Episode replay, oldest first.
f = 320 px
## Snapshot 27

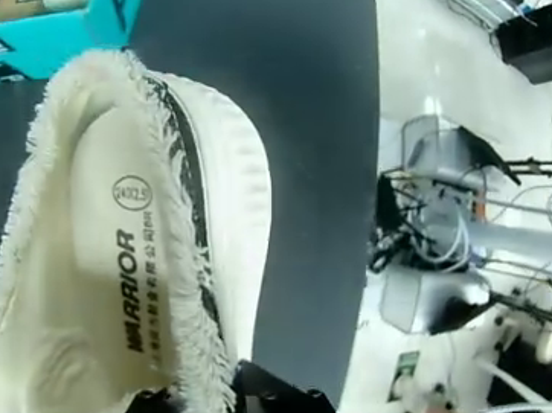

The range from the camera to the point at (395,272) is 1.149 m.
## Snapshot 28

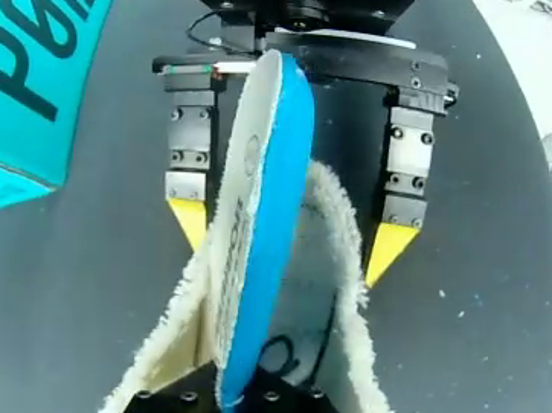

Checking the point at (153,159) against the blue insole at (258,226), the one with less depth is the blue insole at (258,226).
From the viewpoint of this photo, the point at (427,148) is 0.132 m away.
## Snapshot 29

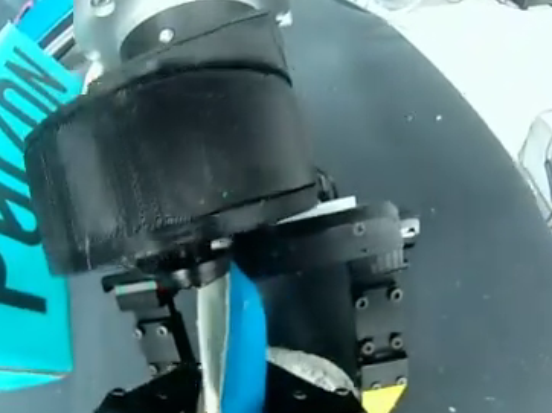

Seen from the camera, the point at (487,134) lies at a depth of 0.190 m.
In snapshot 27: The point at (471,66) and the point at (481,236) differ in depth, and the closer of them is the point at (481,236).
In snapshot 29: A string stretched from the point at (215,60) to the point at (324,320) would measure 0.149 m.
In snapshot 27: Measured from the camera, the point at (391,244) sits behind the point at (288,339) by 0.770 m.
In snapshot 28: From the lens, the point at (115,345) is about 0.182 m away.
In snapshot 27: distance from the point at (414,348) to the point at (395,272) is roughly 0.536 m
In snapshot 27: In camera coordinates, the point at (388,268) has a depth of 1.190 m.
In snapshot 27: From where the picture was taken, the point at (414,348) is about 1.370 m away.
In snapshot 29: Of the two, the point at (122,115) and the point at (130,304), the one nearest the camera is the point at (122,115).
